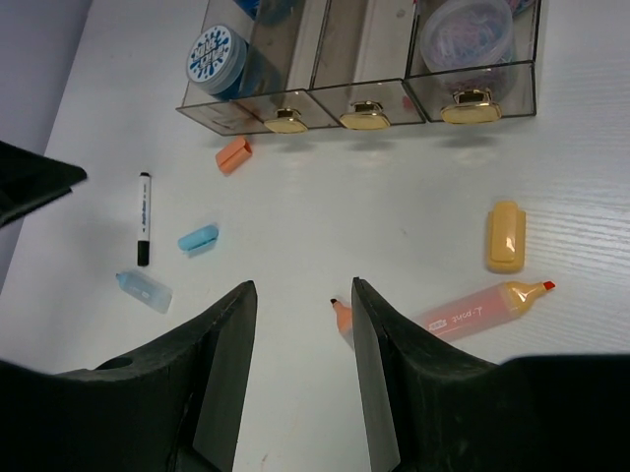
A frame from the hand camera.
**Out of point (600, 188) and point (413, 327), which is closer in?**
Point (413, 327).

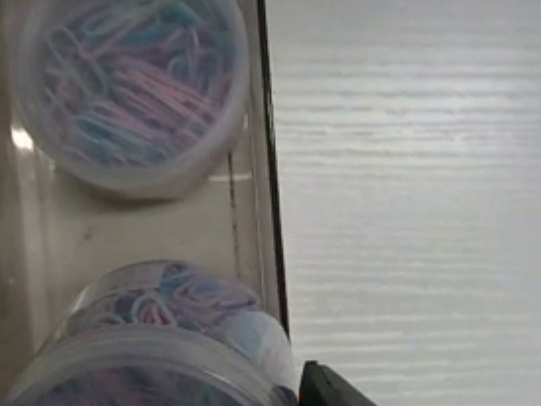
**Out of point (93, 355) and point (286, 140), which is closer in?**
Point (93, 355).

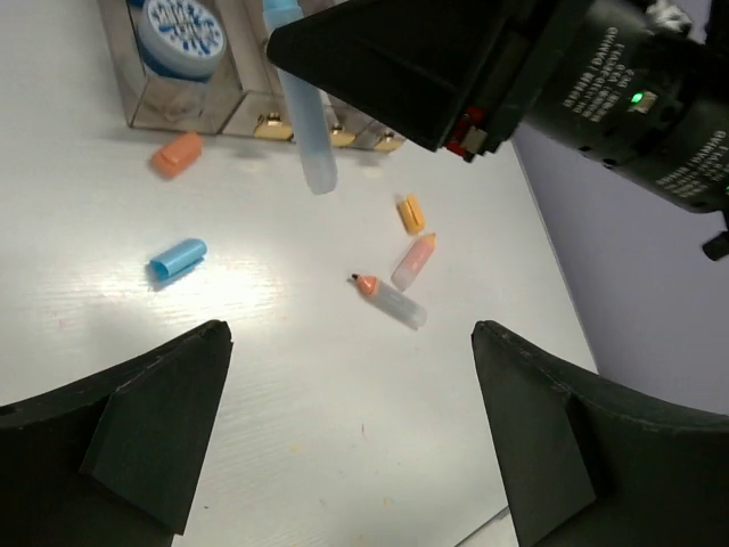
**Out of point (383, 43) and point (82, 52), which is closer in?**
Point (383, 43).

